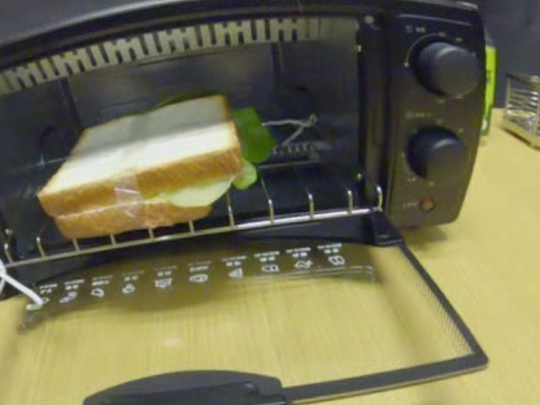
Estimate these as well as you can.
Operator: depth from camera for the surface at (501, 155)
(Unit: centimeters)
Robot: ~44.7 cm
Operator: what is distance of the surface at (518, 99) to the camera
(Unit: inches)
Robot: ~20.7 in
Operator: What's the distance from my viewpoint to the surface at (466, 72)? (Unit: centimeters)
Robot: ~21.0 cm
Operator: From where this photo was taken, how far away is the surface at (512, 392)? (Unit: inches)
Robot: ~6.9 in
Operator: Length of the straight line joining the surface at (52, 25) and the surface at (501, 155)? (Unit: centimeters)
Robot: ~46.7 cm
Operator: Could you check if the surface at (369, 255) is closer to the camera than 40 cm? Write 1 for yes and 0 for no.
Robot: 1
